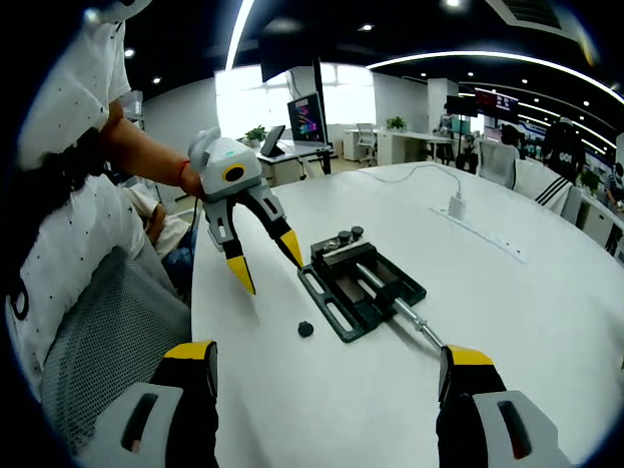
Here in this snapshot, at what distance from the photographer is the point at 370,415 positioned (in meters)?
0.137

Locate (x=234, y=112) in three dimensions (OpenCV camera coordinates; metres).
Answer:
(-1.565, -2.444, 3.581)

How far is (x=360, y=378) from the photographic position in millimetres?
175

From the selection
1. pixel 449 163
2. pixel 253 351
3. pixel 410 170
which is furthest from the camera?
pixel 449 163

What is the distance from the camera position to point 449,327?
205 mm

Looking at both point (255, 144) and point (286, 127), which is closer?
point (255, 144)

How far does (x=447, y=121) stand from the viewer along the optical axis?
3.078 metres

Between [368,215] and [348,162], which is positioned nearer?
[368,215]

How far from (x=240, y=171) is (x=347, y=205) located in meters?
0.362

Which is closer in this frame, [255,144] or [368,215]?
[368,215]

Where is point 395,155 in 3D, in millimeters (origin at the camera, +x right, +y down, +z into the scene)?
(1481, -1434, 3464)

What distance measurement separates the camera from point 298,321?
0.251 metres

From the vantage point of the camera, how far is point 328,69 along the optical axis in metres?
3.740

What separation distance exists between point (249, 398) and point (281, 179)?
9.320 feet

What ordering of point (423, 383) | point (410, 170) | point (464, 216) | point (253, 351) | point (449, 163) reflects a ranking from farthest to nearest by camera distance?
point (449, 163) > point (410, 170) > point (464, 216) > point (253, 351) > point (423, 383)

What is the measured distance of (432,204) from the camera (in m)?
0.520

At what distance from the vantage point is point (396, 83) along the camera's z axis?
171.55 inches

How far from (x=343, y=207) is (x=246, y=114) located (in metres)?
4.198

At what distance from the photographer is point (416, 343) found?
198 millimetres

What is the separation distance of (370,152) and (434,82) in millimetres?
2969

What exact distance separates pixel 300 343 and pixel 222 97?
457.7 cm

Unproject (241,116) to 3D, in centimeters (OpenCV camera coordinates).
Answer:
(-143.6, -238.3, 368.3)

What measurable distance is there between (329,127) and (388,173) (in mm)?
4151
